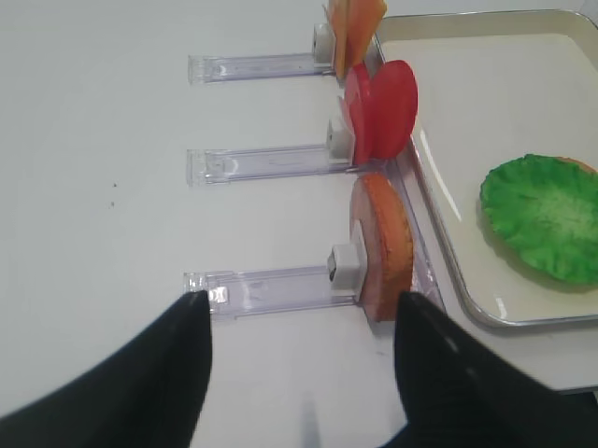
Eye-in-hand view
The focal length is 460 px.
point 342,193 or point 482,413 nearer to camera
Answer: point 482,413
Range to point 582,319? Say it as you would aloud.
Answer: twelve inches
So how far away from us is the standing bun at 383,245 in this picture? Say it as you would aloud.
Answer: eleven inches
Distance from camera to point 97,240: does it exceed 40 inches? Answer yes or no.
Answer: no
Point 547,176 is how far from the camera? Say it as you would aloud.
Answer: fifteen inches
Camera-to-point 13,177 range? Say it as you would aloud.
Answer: seventeen inches
